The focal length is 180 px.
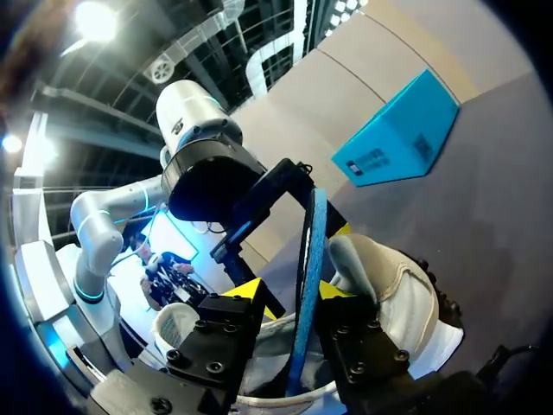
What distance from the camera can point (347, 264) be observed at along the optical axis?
0.305 ft

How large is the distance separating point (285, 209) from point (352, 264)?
161.0 cm

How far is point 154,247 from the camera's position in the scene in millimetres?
1552

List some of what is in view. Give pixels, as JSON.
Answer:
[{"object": "thin insole", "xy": [308, 260]}]

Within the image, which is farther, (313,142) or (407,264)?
(313,142)

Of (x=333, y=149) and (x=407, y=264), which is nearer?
(x=407, y=264)

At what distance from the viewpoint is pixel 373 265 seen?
0.085 metres

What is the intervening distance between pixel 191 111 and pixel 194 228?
189.2cm

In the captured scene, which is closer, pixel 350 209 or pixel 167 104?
pixel 167 104

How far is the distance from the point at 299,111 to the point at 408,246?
5.910 ft

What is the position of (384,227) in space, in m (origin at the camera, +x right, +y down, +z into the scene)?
(0.167, 0.026, 0.285)

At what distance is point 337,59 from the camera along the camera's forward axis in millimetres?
1388

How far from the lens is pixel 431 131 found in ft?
0.863

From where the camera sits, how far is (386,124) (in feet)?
0.871

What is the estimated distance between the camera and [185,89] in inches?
7.64

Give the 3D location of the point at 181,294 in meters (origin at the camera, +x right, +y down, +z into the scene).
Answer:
(-0.973, 0.735, 1.312)

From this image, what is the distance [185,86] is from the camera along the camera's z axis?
0.198 m

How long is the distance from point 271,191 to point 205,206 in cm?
5.8
